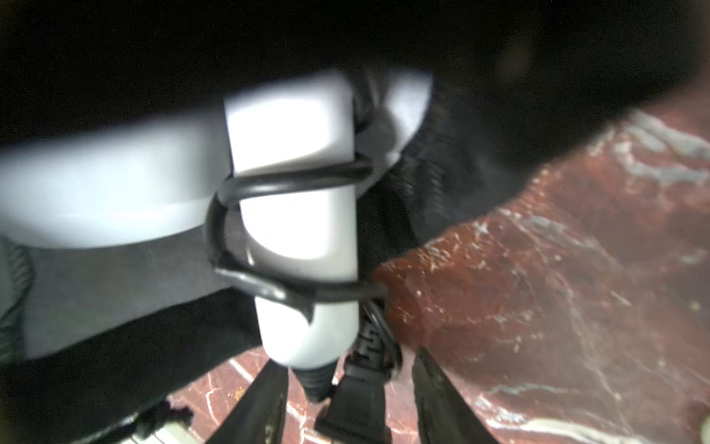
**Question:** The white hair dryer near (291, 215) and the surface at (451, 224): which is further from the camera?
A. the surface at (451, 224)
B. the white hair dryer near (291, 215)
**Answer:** A

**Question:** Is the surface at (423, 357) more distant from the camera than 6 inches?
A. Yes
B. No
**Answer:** B

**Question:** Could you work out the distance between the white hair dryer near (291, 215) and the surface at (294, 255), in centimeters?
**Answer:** 0.9 centimeters.

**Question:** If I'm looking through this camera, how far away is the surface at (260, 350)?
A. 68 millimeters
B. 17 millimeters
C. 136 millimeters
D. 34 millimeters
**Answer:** C

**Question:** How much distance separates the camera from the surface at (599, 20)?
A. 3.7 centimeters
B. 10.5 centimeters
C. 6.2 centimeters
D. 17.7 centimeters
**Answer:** C

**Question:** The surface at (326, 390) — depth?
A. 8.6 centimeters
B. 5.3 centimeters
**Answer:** A

